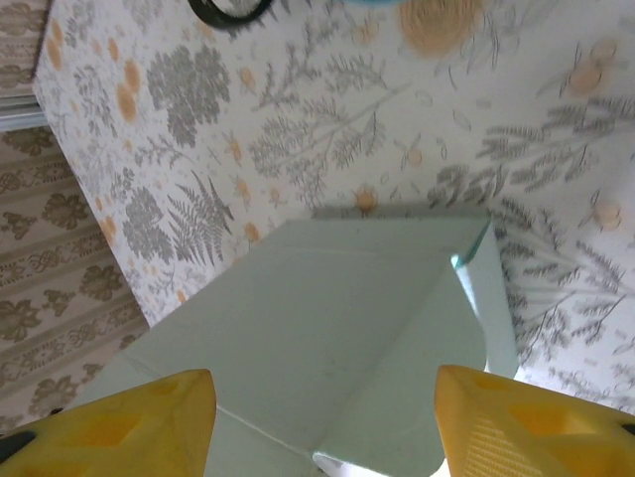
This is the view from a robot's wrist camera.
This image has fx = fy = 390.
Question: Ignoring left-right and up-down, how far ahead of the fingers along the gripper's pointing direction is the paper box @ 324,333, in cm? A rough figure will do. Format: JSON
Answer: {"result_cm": 7}

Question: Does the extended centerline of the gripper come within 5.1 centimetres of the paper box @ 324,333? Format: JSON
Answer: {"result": true}

